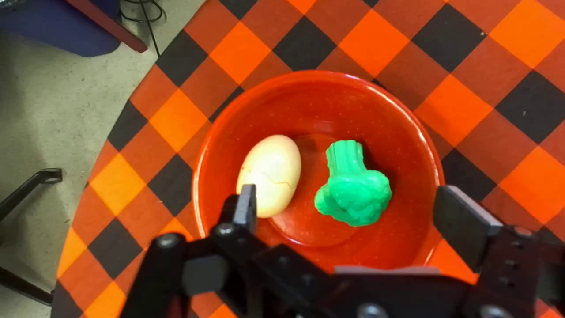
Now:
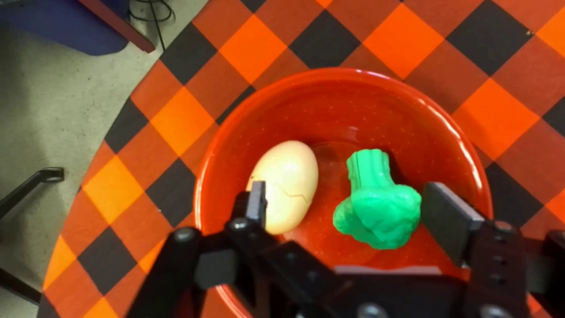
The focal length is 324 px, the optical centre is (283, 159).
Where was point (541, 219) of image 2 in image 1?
[495, 196]
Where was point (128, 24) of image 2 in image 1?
[120, 24]
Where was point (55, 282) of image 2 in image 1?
[68, 269]
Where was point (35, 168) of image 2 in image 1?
[33, 170]
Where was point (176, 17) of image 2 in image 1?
[167, 17]
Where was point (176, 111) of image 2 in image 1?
[172, 112]
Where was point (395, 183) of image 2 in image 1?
[367, 168]
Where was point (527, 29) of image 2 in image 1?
[481, 30]
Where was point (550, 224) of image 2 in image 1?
[503, 200]
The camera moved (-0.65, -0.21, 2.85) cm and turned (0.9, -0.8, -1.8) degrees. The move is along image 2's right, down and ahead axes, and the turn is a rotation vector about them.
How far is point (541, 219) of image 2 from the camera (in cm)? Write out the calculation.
In image 1: (495, 196)
Lens distortion: small
Corrected for the turn = (495, 196) rotated by (-0.9, 0.8, 1.8) degrees = (501, 208)
Shift in x = 501 - 541 = -40 px
Pixels from centre = 501 - 283 = 218 px
Depth = (focal length * move right - pixels from centre * move ahead) / shift = (324 * (-0.65) - 218 * 2.85) / (-40) = (-210.6 - 621.3) / (-40) = -831.9 / (-40) = 20.8 cm
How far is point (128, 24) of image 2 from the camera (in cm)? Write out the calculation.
In image 1: (120, 24)
Lens distortion: small
Corrected for the turn = (120, 24) rotated by (-0.9, 0.8, 1.8) degrees = (131, 26)
Shift in x = 131 - 128 = 3 px, too small to triangulate
Depth: about 94.6 cm
